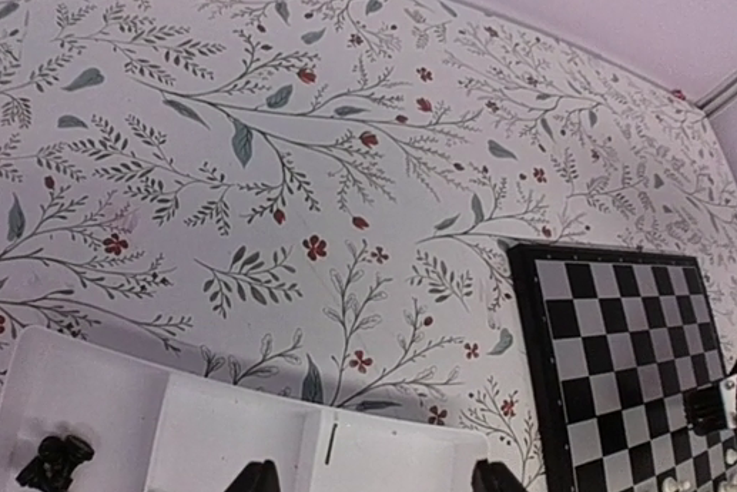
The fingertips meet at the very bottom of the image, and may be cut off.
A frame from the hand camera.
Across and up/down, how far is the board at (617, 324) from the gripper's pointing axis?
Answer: Right 205 millimetres and down 140 millimetres.
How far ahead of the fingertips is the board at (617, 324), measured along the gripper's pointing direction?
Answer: 246 millimetres.
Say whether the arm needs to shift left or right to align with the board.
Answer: Right.
